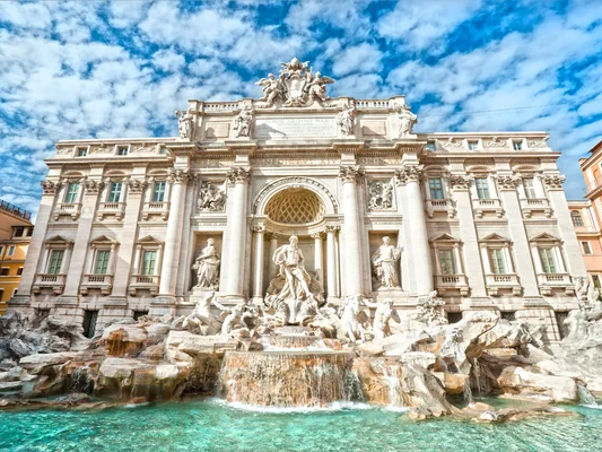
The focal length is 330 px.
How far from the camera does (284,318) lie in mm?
15526

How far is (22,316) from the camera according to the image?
56.2 feet

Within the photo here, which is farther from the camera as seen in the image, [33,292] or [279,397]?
[33,292]

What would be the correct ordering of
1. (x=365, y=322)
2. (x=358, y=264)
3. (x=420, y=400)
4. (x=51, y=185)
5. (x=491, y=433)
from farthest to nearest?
(x=51, y=185) > (x=358, y=264) > (x=365, y=322) > (x=420, y=400) > (x=491, y=433)

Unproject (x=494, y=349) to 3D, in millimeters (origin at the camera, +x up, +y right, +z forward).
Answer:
(-4988, 7798, 13215)

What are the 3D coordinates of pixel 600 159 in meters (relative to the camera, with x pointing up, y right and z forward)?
(4.61, 20.84, 22.77)

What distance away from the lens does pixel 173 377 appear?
30.9ft

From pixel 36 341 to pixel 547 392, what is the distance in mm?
20500

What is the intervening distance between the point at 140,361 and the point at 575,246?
859 inches

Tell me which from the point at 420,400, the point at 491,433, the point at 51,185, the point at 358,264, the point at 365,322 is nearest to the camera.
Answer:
the point at 491,433

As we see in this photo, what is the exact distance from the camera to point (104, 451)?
227 inches

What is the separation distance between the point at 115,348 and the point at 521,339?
15.7 metres

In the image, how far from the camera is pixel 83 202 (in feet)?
66.2

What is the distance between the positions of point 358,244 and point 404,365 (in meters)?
8.71

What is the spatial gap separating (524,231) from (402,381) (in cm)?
1426

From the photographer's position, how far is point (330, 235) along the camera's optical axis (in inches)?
731

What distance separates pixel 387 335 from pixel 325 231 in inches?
282

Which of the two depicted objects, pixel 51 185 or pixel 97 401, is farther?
pixel 51 185

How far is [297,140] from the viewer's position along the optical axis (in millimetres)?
19670

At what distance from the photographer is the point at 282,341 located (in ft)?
40.9

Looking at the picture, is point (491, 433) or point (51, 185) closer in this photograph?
point (491, 433)

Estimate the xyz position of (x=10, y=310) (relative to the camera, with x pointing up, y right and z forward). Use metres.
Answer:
(-4.56, -15.77, 17.83)

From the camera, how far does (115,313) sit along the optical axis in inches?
694
